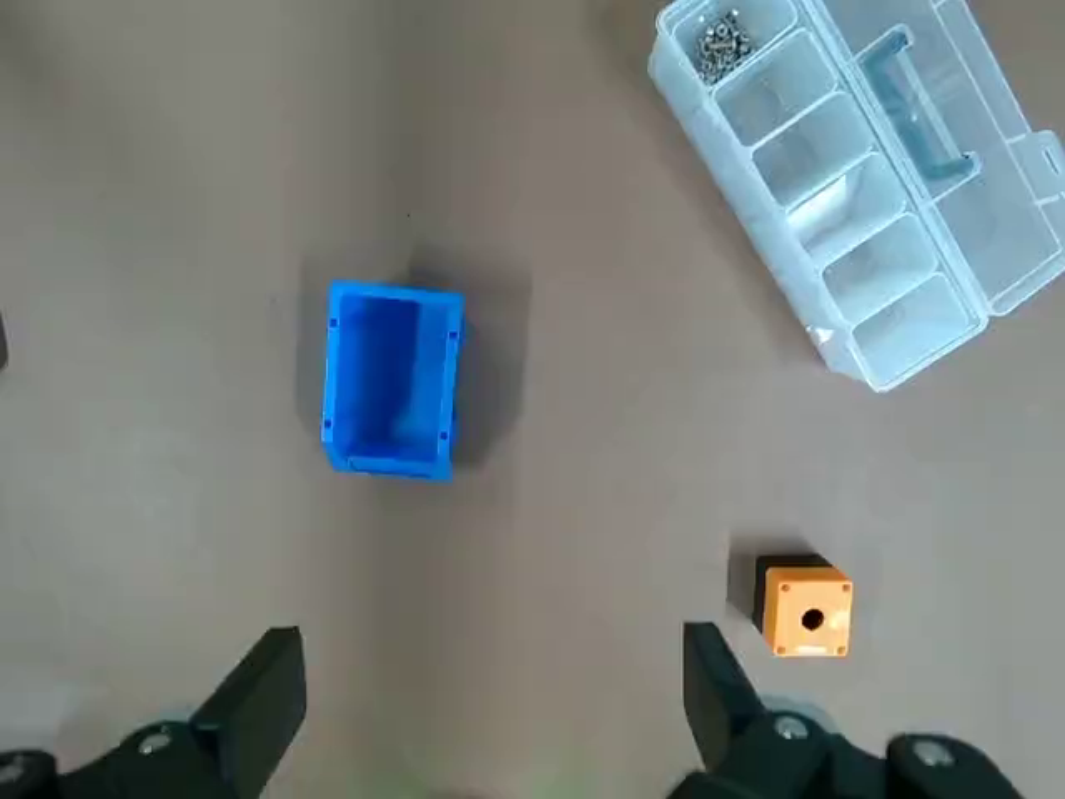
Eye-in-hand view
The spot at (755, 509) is 0 mm above the work surface.
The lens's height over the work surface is 629 mm.
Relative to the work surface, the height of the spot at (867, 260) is 19 mm.
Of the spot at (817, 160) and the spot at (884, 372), the spot at (884, 372) is higher.
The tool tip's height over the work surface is 484 mm.
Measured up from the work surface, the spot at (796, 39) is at 88 mm.
